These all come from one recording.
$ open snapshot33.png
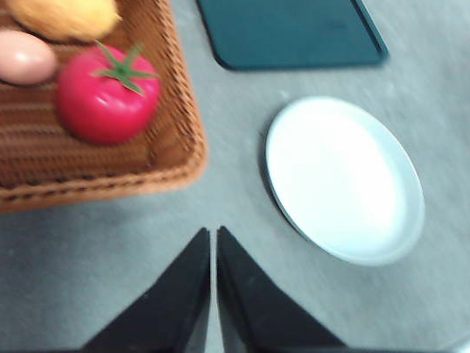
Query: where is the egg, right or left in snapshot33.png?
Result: left
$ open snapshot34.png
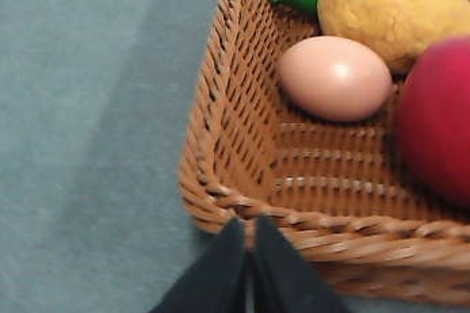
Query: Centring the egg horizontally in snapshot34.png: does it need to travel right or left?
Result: left
